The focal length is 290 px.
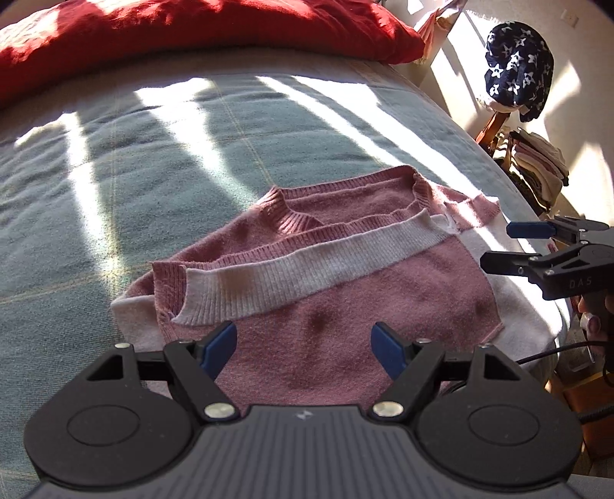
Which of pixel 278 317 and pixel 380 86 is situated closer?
pixel 278 317

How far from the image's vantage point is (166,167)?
0.267 metres

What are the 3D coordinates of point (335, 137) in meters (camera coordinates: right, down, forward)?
(0.043, -0.163, 0.363)

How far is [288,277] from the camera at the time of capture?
0.694 feet

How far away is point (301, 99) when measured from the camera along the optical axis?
0.408 meters

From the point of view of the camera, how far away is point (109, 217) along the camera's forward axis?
216 millimetres

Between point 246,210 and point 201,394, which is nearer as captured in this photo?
point 201,394

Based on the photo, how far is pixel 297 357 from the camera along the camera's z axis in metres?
0.188

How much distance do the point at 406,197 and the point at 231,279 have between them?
0.235 meters

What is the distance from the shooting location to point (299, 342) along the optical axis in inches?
7.61

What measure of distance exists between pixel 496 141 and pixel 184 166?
1.181 meters

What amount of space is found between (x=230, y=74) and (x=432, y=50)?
1.717 m

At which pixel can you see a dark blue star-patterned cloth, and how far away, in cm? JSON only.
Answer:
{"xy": [514, 69], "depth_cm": 61.8}

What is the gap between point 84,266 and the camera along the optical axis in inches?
7.35

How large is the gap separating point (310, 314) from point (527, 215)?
21.89 inches

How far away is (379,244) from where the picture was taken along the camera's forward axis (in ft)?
0.817

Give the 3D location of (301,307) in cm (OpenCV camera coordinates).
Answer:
(-0.2, 3.5, 20.4)

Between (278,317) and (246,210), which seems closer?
(278,317)
